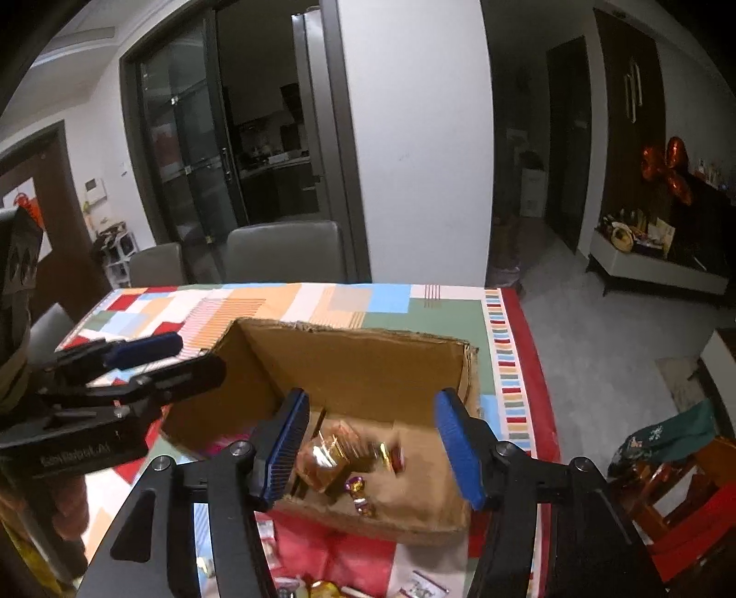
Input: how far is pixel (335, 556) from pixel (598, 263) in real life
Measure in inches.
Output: Approx. 99.4in
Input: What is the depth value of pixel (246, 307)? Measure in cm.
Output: Approx. 57.1cm
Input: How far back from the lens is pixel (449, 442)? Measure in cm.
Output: Approx. 9.7cm
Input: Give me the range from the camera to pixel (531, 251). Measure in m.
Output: Approx. 2.170m
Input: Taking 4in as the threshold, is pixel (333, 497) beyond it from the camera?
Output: Yes
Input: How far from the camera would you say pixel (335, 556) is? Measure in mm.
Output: Approx. 205mm
